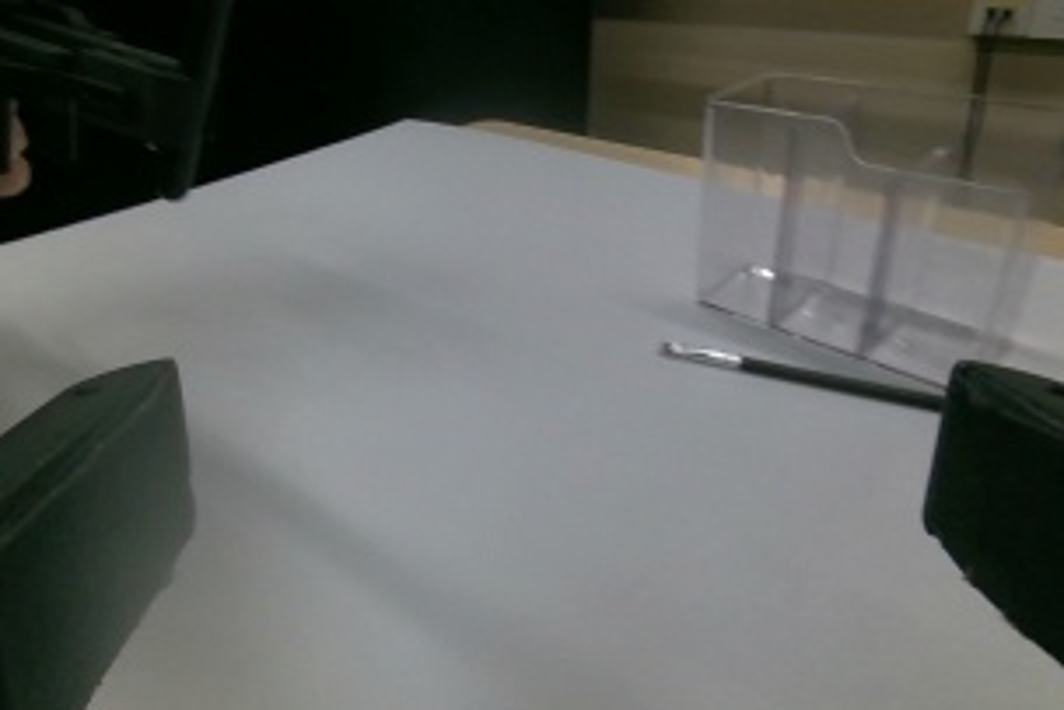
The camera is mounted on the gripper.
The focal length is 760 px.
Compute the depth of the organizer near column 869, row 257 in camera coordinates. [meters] 0.300 m
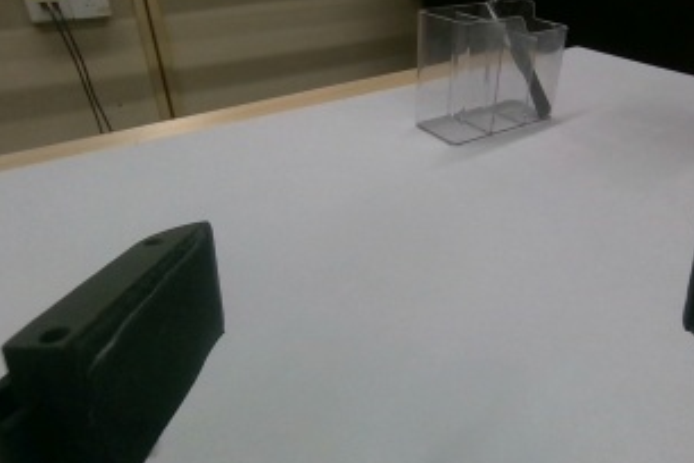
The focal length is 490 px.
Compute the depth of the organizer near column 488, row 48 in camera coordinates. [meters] 0.385 m
